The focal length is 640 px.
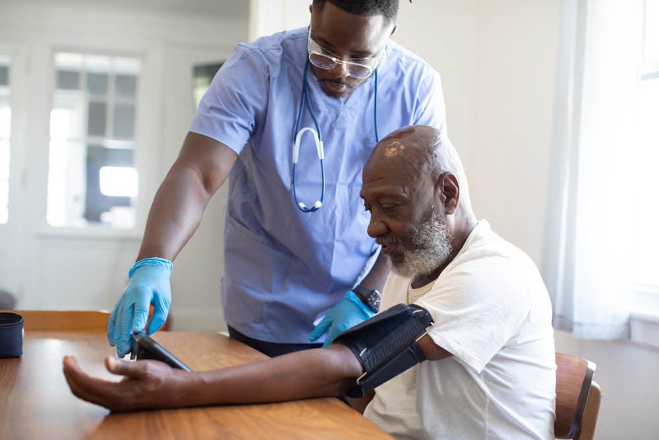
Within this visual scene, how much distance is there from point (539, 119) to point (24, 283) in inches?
181

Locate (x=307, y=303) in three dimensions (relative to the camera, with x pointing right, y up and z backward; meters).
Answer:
(-0.05, -0.20, -1.53)

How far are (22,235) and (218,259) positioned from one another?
65.6 inches

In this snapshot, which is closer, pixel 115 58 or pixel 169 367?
pixel 169 367

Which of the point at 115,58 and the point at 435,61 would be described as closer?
the point at 435,61

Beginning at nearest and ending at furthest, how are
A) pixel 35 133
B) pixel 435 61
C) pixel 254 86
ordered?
1. pixel 254 86
2. pixel 435 61
3. pixel 35 133

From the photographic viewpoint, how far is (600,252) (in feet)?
7.20

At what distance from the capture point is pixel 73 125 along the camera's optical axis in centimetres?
559

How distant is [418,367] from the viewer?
1.12 meters

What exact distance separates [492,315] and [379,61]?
0.66 metres

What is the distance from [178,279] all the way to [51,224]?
46.7 inches

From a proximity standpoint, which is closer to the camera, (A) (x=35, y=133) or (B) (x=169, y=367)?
(B) (x=169, y=367)

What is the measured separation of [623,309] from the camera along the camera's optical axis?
2.15 meters

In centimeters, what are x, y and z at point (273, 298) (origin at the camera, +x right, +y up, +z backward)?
(-13, -19, -151)

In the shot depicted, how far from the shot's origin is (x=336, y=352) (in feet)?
3.24

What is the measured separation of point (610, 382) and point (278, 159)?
150cm

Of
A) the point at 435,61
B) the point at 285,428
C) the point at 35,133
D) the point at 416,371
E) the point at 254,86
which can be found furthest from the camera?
the point at 35,133

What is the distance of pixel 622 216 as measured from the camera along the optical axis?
2160mm

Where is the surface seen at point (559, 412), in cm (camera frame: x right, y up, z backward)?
(41, -34, -113)

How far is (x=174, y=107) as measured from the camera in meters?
5.60

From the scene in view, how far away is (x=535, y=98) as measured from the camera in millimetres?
2691

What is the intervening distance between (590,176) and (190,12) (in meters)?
4.25

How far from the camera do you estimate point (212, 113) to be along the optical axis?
56.0 inches
